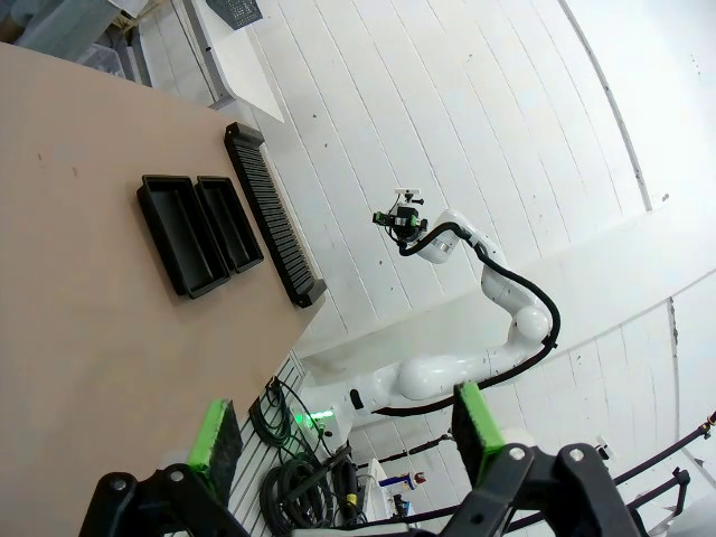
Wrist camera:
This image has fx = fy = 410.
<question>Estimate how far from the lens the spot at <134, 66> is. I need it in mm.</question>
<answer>It's 2040 millimeters away.</answer>
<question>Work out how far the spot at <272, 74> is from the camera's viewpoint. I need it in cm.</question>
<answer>I'd say 207.5 centimeters.</answer>
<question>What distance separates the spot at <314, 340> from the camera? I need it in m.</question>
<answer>Looks like 2.316 meters.</answer>
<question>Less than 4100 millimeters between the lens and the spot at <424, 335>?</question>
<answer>yep</answer>
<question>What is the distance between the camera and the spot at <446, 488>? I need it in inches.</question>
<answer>Estimated at 95.4 inches.</answer>
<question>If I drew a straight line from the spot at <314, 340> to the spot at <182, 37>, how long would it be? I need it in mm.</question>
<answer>~2075 millimeters</answer>
